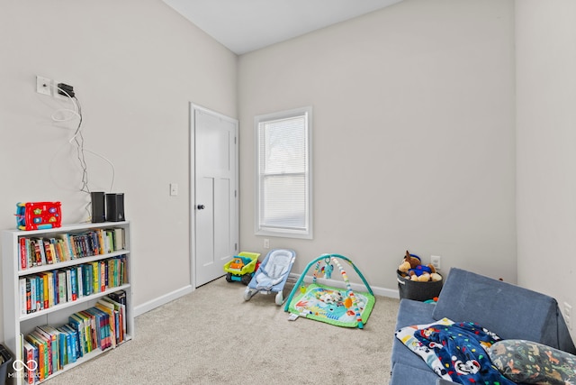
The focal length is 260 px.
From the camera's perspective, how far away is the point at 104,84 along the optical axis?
2.18m

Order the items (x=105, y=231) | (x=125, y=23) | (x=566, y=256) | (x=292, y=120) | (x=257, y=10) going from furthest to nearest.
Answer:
(x=292, y=120), (x=257, y=10), (x=125, y=23), (x=105, y=231), (x=566, y=256)

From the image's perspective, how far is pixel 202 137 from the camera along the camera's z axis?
310 cm

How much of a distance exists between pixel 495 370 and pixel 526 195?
5.07 ft

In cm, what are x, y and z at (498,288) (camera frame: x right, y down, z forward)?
(121, 55, 150)

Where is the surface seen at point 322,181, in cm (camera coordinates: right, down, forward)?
(41, -13, 312)

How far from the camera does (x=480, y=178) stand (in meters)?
2.39

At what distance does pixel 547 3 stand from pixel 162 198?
3338 millimetres

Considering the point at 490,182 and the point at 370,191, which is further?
the point at 370,191

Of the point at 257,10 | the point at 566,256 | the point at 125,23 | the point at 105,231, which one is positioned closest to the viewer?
the point at 566,256

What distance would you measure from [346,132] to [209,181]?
68.1 inches

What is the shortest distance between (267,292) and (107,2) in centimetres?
293

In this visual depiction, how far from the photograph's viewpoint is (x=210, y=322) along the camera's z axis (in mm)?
2271

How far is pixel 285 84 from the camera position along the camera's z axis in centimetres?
333

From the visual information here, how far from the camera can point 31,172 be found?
1763mm

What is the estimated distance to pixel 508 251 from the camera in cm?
231

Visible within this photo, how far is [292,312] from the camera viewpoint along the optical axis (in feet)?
7.95

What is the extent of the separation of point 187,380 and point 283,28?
3467 mm

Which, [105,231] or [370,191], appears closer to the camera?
[105,231]

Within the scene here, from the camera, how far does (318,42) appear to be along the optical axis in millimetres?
3123

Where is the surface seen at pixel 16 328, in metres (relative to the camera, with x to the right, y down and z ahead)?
(-1.53, 0.77, 1.48)

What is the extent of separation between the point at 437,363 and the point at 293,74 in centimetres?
312
